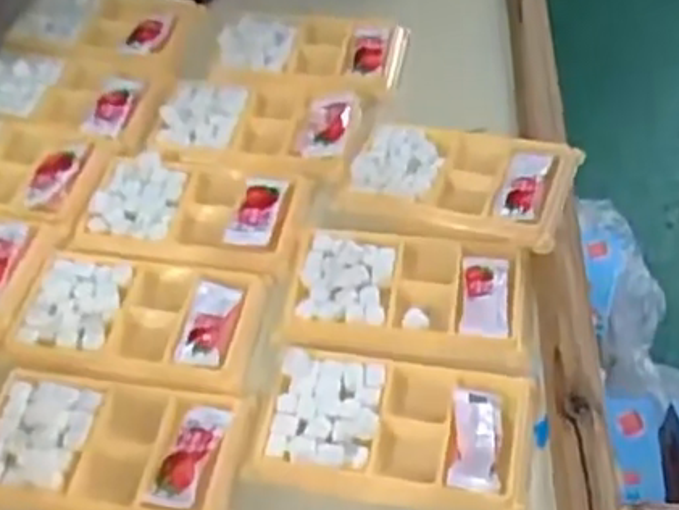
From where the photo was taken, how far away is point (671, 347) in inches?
46.12

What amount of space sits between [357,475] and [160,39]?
0.378m

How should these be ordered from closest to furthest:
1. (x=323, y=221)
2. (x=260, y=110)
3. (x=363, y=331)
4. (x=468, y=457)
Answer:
(x=468, y=457), (x=363, y=331), (x=323, y=221), (x=260, y=110)

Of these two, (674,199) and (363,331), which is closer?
(363,331)

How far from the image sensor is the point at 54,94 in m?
0.653

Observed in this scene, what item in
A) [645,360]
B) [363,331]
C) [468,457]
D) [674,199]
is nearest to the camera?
[468,457]

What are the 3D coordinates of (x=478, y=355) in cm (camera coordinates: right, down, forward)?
(7.4, 5.4, 48.7)

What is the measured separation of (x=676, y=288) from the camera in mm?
1252

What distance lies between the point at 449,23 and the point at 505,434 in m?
0.457

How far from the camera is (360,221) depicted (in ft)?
1.815

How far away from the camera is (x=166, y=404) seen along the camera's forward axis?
478mm

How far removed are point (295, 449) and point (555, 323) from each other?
0.497 ft

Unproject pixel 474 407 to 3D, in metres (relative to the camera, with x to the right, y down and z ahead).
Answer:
(0.068, 0.077, 0.460)

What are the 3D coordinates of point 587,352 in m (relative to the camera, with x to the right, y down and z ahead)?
(0.129, 0.051, 0.472)

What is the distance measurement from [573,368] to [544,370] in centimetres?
1.5

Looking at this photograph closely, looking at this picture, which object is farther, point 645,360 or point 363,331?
point 645,360

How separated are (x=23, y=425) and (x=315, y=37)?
36.2 centimetres

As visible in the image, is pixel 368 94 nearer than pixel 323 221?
No

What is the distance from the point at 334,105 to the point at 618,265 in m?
0.731

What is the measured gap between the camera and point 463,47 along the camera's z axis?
2.726ft

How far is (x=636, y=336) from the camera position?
115.8 cm

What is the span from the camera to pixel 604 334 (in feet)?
3.757

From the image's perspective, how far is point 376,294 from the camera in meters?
0.509
